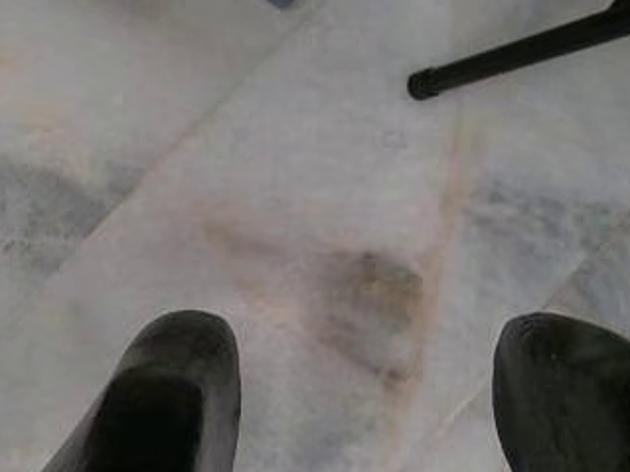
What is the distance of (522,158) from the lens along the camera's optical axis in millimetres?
702

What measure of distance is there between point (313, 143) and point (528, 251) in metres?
0.21

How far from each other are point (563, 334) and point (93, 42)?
2.131 feet

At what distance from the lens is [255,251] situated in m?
0.67

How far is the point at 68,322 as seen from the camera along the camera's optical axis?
25.39 inches

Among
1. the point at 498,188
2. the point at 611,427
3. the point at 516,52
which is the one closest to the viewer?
the point at 611,427

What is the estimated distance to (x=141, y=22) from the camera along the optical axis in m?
0.68

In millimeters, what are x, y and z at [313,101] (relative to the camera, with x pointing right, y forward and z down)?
(-3, 689, -115)

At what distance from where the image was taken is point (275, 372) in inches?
25.94

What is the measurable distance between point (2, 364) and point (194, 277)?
17.5cm

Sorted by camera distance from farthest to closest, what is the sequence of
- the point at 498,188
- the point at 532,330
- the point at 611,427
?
the point at 498,188 > the point at 532,330 > the point at 611,427

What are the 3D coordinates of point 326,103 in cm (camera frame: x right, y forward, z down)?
(0.9, 69.0, -11.3)

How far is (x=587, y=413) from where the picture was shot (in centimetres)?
7.7

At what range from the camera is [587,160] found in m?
0.71

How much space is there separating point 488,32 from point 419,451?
0.36m

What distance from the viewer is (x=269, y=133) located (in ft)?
2.24

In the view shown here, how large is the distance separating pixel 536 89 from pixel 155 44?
331 mm

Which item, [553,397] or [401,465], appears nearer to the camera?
[553,397]

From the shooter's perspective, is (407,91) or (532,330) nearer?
(532,330)

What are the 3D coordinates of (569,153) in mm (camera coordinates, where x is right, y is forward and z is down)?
(218, 708, -71)

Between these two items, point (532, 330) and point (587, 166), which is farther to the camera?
point (587, 166)

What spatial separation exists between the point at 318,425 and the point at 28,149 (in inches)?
13.32

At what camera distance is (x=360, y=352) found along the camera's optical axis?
668 millimetres
